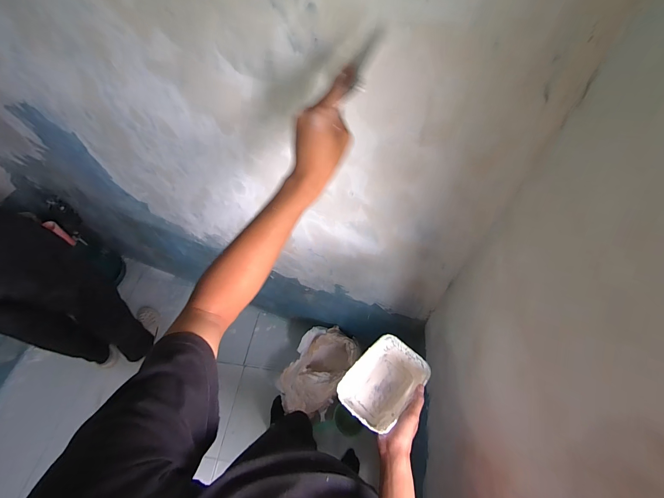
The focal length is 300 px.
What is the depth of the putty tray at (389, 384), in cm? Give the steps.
Opposite edges: (411, 348), (355, 417)
Actual span ≈ 18.2 cm
Span in pixels = √((411 − 355)² + (417 − 348)²) = 89 px
Distance = focal length × actual span ÷ span in pixels = 300 × 18.2 ÷ 89 = 61.3 cm
